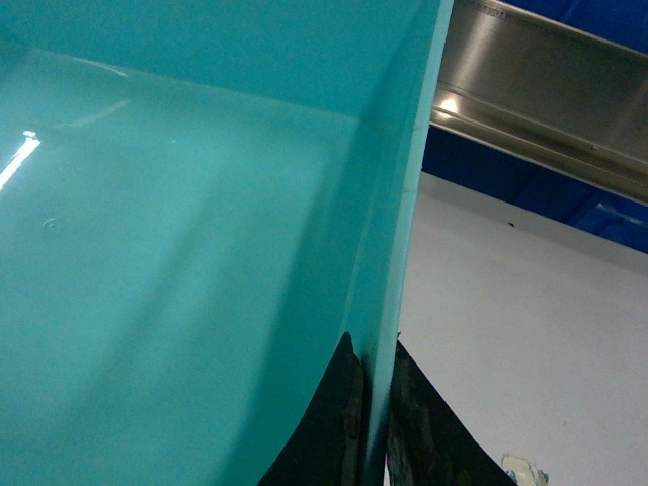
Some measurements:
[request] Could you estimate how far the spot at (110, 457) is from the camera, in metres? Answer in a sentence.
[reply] I'd say 0.159 m.
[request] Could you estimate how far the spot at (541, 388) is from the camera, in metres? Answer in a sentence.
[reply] I'd say 0.314 m.
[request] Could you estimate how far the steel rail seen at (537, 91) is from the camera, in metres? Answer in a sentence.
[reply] I'd say 0.317 m.
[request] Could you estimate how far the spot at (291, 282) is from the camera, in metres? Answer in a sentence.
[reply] I'd say 0.196 m.
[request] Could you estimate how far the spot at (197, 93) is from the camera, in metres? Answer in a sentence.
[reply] I'd say 0.235 m.
